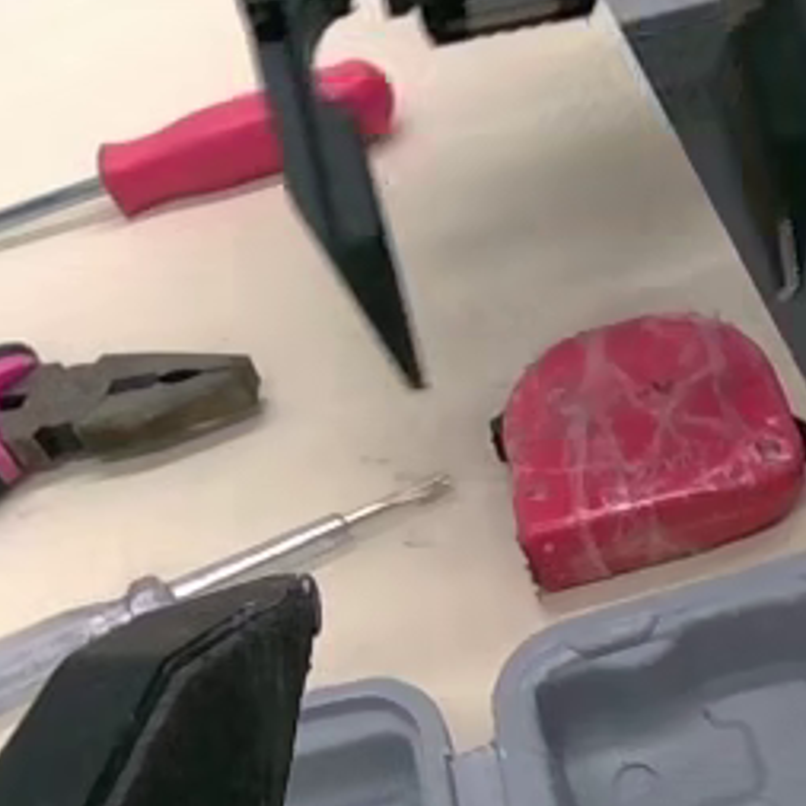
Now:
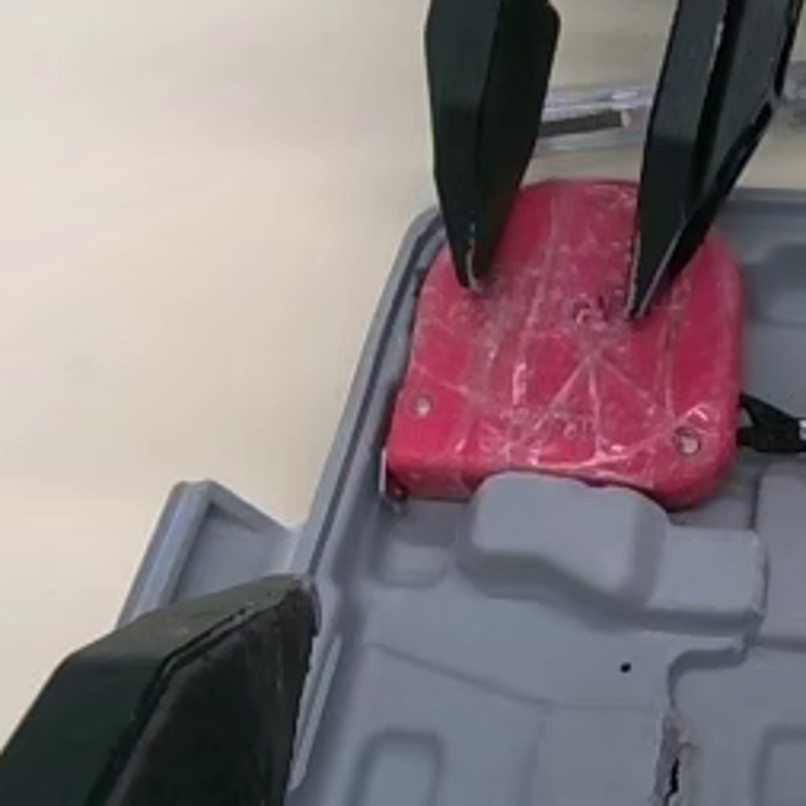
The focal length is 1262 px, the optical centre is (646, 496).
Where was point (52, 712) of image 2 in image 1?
on the gripper
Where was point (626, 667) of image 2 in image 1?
out of view
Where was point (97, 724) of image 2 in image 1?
on the gripper
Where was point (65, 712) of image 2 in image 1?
on the gripper
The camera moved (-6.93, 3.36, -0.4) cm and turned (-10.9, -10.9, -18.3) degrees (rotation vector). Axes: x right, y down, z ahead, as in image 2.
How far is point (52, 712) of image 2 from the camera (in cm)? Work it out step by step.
Match in image 1: it moves with the camera, so can't triangulate
Depth by eye ≈ 7.1 cm
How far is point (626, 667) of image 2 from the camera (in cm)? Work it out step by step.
Match in image 1: out of view, so can't triangulate
Depth by eye ≈ 19.8 cm
